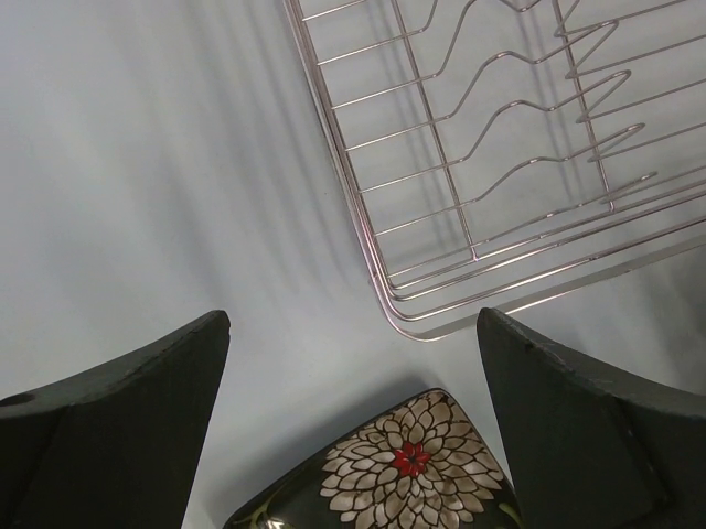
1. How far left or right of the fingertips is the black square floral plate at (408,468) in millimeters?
right by 41 millimeters
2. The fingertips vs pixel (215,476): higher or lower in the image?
higher
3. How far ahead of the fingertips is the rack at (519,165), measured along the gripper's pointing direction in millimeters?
183 millimeters
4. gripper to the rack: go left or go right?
right
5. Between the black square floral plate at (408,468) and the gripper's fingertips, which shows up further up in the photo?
the gripper's fingertips
